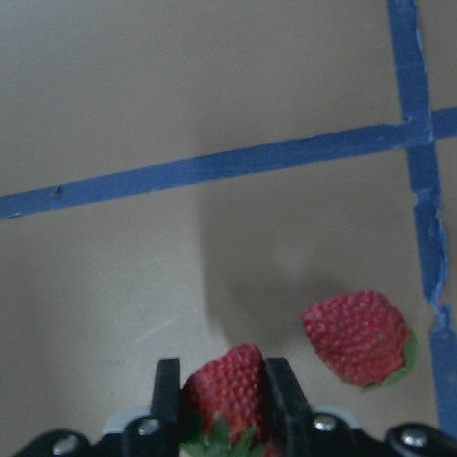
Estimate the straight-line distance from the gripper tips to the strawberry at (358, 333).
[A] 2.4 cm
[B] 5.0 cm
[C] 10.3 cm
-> [B] 5.0 cm
